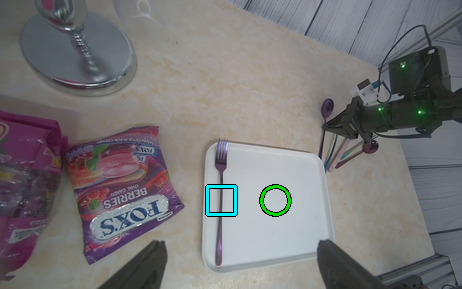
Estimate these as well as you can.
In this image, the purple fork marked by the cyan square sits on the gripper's left.
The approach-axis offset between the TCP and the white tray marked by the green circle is 20.3 centimeters.
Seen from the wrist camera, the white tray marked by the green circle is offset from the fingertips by 8.4 centimeters right.
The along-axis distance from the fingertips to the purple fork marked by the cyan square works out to 16.8 centimeters.
